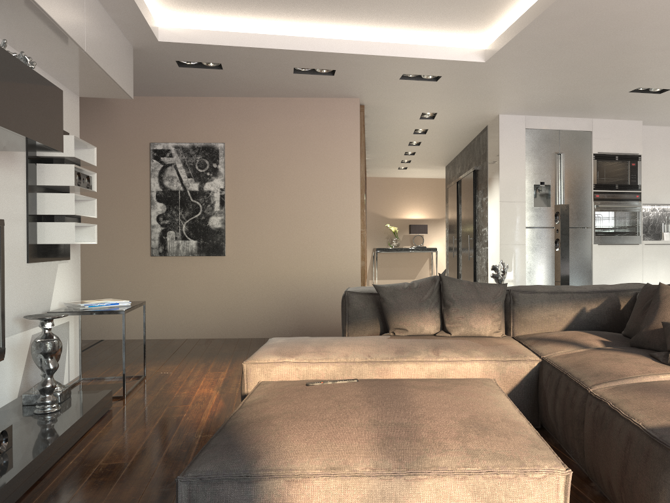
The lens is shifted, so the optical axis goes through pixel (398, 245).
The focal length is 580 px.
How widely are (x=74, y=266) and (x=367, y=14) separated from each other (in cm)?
285

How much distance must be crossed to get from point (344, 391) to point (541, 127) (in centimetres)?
553

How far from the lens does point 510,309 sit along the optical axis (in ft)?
12.4

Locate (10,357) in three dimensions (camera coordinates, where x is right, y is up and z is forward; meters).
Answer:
(-2.16, -0.62, 3.21)

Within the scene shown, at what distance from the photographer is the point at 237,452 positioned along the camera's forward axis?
162 cm

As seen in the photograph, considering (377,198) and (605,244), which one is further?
(377,198)

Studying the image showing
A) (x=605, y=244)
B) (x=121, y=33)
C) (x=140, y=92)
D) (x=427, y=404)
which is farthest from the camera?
(x=605, y=244)

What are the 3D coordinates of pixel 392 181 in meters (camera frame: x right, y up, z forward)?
(-0.14, 1.48, 13.36)

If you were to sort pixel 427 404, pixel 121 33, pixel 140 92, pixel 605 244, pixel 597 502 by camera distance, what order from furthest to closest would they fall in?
1. pixel 605 244
2. pixel 140 92
3. pixel 121 33
4. pixel 597 502
5. pixel 427 404

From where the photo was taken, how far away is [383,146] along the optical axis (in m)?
9.05

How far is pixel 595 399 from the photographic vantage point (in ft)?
7.40

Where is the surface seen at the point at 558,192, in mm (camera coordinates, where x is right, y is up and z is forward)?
(1954, 652, 7020)

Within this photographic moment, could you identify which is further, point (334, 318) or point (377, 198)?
point (377, 198)

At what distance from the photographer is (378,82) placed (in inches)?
214

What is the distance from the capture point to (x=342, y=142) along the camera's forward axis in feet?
19.8

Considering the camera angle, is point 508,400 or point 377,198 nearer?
point 508,400

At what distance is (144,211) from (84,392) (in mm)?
2916

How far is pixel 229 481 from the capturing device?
1.51 metres

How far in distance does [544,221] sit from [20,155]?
534cm

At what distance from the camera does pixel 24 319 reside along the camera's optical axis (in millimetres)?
3390

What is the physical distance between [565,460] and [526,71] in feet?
11.7

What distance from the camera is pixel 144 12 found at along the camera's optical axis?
3.87 metres

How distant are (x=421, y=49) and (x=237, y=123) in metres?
2.27
